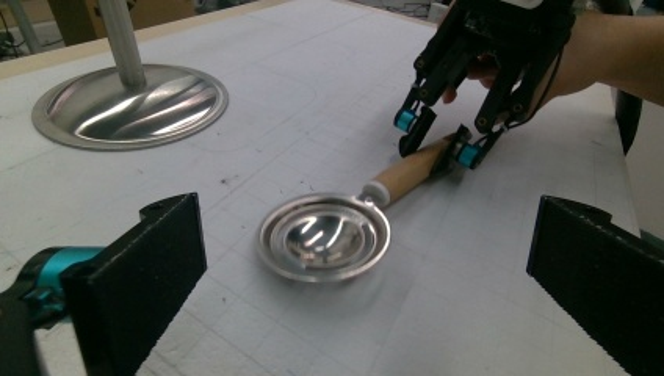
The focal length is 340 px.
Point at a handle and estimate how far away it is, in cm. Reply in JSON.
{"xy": [395, 182], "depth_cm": 22.0}
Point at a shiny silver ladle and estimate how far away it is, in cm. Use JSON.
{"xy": [323, 234], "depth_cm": 20.1}
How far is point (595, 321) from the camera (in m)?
0.07
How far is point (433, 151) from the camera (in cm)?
25.0
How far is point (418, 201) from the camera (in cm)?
23.6
